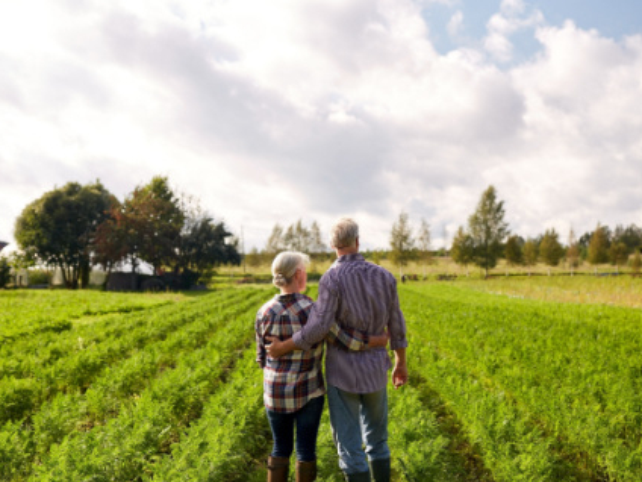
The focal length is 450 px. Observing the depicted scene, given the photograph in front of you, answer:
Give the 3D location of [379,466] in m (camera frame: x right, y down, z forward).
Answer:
(0.43, 1.66, 3.29)

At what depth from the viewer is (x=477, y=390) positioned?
6.17 m

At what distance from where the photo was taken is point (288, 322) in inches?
128

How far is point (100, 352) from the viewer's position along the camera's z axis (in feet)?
30.7

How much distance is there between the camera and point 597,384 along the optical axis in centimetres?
619

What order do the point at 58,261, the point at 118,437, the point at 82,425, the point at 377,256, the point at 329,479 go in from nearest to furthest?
the point at 329,479 < the point at 118,437 < the point at 82,425 < the point at 58,261 < the point at 377,256

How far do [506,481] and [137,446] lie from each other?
350 cm

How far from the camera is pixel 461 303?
19.9 m

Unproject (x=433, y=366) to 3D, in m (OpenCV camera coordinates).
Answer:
(1.91, 2.11, 7.47)

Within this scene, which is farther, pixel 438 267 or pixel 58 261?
pixel 438 267

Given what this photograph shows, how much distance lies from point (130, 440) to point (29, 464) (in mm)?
1147

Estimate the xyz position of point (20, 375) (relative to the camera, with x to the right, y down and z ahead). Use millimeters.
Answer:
(-5270, 2361, 8058)

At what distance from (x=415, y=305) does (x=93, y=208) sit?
35631mm

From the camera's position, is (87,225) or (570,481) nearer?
(570,481)

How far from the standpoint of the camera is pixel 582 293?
26.3 metres

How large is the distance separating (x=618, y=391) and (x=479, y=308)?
12.2 meters

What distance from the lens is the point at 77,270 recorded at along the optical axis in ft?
143

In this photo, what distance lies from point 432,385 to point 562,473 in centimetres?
269

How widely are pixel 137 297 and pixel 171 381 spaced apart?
80.7 ft

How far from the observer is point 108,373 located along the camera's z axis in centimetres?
745

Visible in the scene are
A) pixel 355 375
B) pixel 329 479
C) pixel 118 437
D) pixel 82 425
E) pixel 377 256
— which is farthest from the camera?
pixel 377 256

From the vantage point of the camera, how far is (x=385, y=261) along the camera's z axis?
65.2 m
